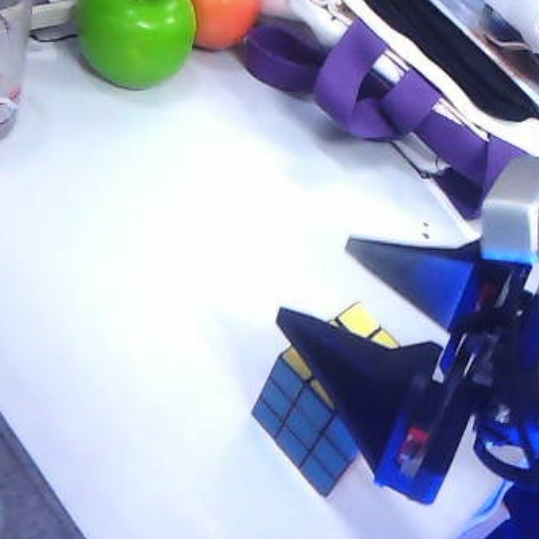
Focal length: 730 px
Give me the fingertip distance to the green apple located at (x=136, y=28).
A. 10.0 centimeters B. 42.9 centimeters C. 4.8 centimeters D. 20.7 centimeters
B. 42.9 centimeters
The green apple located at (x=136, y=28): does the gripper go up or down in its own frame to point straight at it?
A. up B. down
B. down
